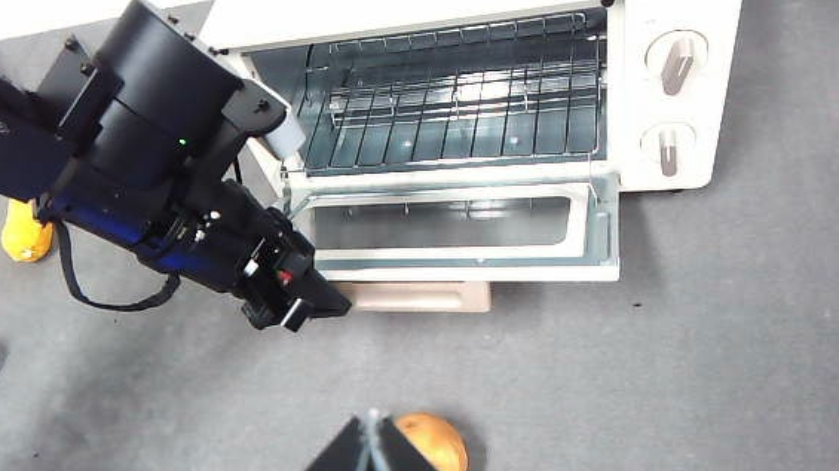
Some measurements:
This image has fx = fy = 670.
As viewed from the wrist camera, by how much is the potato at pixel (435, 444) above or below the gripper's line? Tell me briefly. A correction of 17.0 cm down.
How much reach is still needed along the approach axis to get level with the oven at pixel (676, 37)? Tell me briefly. Still 32.6 cm.
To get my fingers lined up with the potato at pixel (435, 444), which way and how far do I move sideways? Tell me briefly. Around 4.0 cm to the right.
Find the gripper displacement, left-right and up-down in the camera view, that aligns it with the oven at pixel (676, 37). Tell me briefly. Approximately 18.4 cm to the right and 7.4 cm up.
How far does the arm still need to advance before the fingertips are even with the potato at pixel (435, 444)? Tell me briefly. Around 25.5 cm to go.
